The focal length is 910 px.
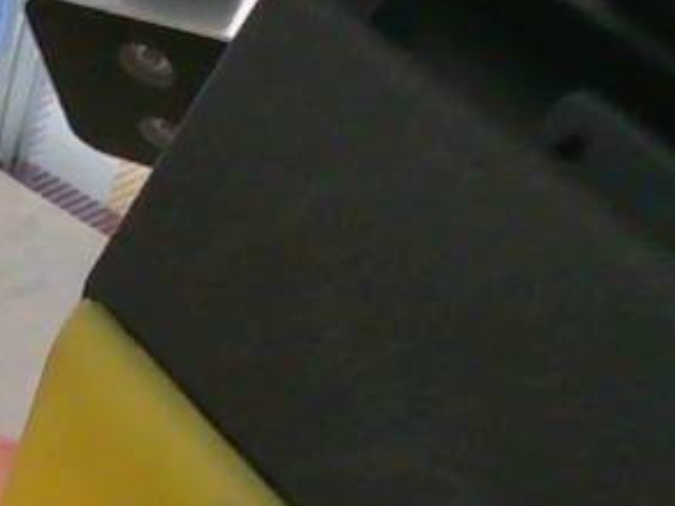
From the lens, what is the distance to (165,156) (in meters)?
0.069

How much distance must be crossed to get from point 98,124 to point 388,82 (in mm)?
103

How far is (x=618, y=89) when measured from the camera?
87mm

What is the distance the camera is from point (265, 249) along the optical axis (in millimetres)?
65

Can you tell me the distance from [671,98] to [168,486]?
0.054 metres

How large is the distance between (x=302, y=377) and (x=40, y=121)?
828mm

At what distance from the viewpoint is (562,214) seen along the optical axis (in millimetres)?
65

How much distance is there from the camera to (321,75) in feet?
0.232

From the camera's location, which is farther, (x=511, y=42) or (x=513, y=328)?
(x=511, y=42)

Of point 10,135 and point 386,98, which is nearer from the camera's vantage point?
point 386,98

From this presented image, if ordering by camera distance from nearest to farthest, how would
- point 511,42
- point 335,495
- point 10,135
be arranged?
point 335,495 < point 511,42 < point 10,135

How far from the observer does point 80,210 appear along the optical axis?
2.740 ft

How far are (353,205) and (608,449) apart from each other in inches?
0.92

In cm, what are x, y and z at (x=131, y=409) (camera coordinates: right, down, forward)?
(-1.4, 1.1, 6.1)

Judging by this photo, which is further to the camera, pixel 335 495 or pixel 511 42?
pixel 511 42

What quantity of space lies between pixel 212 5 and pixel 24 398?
0.427 metres

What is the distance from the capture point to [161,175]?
6.8 cm

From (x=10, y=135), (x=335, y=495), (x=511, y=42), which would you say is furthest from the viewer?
(x=10, y=135)

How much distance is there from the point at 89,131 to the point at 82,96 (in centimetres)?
1.0

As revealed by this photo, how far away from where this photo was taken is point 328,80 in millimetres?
71

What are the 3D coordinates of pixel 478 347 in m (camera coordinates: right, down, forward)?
(0.009, 0.006, 0.061)

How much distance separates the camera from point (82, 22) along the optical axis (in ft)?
0.453

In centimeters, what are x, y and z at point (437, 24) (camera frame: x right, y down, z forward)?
(0.9, -2.2, 9.1)
